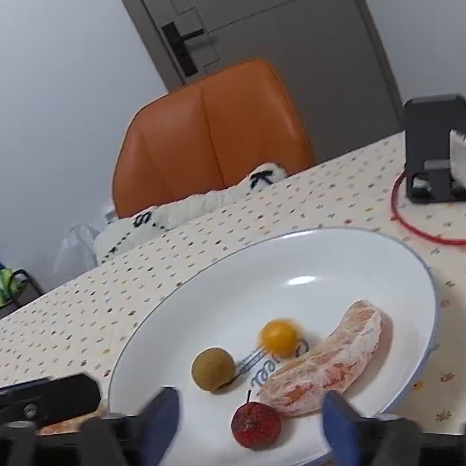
Q: Is the small yellow-orange fruit at <279, 336> skinnier than 0.05 m?
A: Yes
Q: Getting the brownish-green round fruit at <212, 369> to the peeled citrus segment means moving it which way on screen, right or left?
A: Right
Q: Keeping the white plate at <178, 331> where it is, which way must the small yellow-orange fruit at <279, 336> be moved to reach it, right or left?
A: Left
